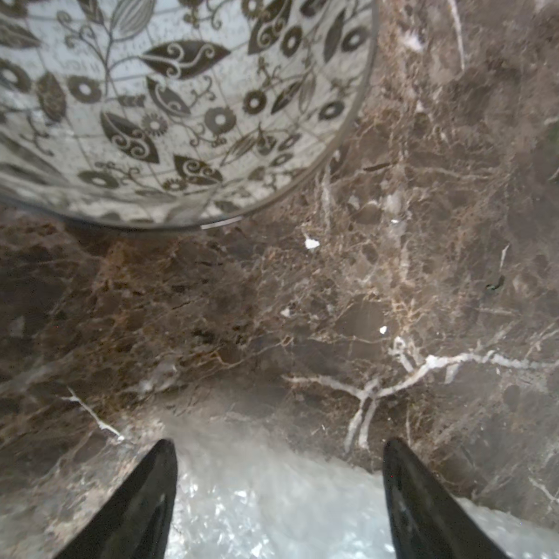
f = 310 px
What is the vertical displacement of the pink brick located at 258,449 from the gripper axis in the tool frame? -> not in this picture
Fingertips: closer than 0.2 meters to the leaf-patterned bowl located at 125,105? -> yes
